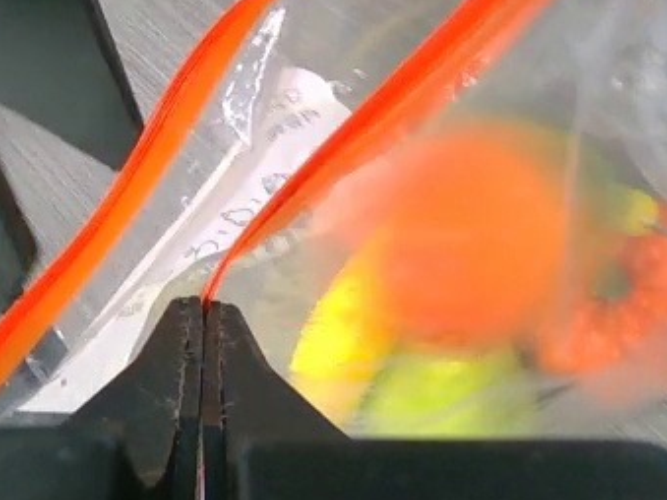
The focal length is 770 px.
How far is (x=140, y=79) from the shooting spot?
1.500 feet

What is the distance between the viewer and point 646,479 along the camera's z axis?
0.121 feet

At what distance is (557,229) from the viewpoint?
1.013ft

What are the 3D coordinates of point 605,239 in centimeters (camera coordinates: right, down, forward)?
(10.5, -0.5, 32.0)

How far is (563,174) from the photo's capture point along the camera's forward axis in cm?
31.2

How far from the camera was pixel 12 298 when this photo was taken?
117mm

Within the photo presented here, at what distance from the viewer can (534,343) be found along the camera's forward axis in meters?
0.319

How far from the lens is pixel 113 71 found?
19.0 centimetres

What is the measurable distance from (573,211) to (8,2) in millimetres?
222

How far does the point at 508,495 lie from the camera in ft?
0.116

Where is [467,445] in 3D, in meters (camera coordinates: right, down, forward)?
(0.006, 0.009, 0.037)

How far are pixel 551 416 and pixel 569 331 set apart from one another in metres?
0.040

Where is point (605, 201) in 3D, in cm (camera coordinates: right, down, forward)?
(10.5, -1.9, 32.0)

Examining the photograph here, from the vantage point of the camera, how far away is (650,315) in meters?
0.325

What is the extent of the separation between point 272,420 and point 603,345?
26.4cm

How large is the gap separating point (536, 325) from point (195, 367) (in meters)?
0.232

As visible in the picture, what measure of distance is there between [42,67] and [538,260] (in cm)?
19.8
